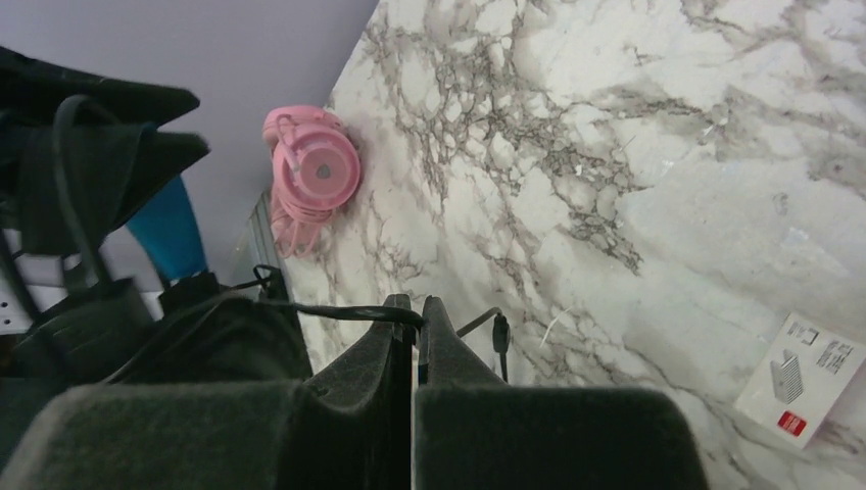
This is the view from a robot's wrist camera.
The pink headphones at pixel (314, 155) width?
Probably around 10.2 cm.

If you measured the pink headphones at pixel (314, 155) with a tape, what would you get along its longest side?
Maybe 16.2 cm.

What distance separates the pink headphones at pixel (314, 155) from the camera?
Roughly 51.2 cm.

